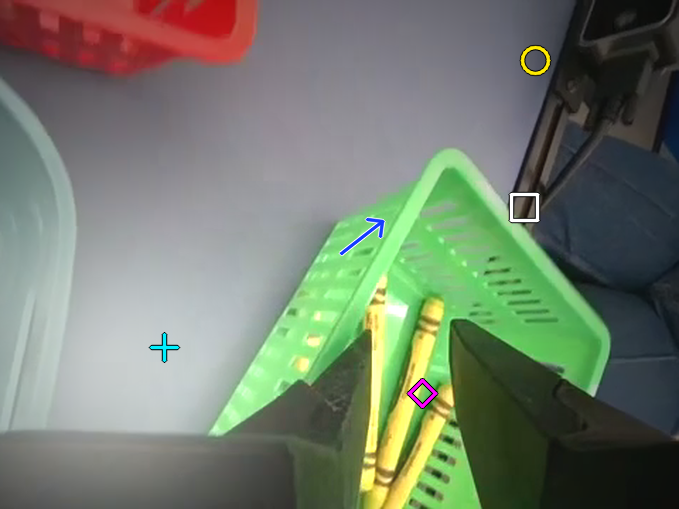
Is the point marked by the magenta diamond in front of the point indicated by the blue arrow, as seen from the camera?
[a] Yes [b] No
b
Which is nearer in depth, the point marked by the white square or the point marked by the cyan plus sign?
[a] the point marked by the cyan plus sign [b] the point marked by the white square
a
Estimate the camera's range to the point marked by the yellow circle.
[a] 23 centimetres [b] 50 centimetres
a
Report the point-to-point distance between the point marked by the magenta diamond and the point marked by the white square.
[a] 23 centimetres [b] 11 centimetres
b
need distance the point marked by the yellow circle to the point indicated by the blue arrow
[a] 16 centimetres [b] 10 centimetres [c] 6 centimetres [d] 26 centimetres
a
